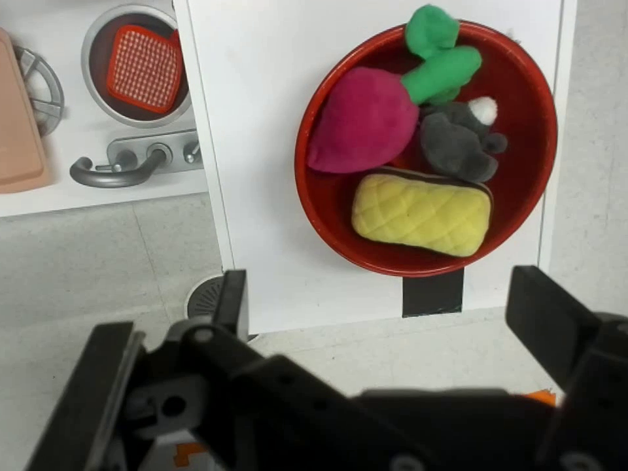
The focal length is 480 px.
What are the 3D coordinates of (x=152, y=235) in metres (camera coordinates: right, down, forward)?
(-0.412, 0.001, 1.201)

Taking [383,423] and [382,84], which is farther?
[382,84]

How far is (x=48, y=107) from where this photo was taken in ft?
2.160

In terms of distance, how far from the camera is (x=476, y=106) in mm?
301

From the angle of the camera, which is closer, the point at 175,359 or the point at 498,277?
the point at 175,359

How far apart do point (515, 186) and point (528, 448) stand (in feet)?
0.858

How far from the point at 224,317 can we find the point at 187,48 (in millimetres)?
239

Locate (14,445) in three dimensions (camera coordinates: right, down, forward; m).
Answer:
(-0.912, 0.640, 1.426)

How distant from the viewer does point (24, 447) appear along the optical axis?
1432mm

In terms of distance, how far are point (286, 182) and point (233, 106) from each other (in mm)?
65

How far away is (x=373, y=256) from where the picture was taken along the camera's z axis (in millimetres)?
322

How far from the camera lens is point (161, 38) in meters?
0.642

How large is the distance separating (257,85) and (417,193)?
128 millimetres

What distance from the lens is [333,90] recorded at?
0.281m

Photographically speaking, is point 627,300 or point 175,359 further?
point 627,300

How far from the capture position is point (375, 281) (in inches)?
15.02

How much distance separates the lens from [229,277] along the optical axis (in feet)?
0.483

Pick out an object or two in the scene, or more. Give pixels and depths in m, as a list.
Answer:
- grey plush (457, 143): 0.293 m
- yellow quilted plush (421, 212): 0.296 m
- sink (101, 69): 0.647 m
- red bowl (530, 140): 0.303 m
- tulip plush toy (365, 122): 0.278 m
